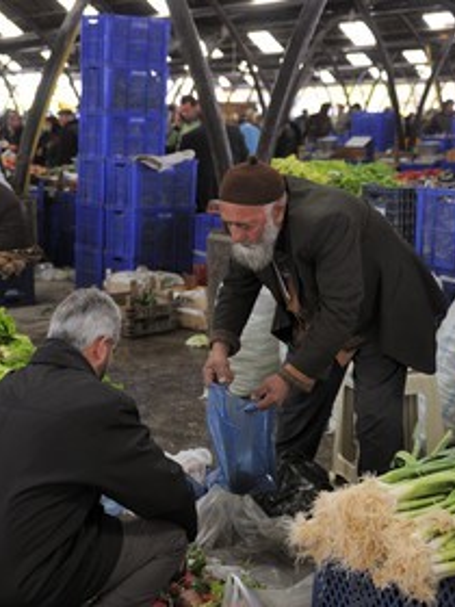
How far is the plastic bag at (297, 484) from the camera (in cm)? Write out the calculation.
Edge pixels: (264, 511), (319, 463)
Real size ~ 27.9 cm
Apparent size = sqrt((319 - 264)**2 + (511 - 463)**2) = 73 px
Focal length ~ 960 px
Distance from the camera = focal length * real size / apparent size = 960 * 27.9 / 73 = 366.9 cm
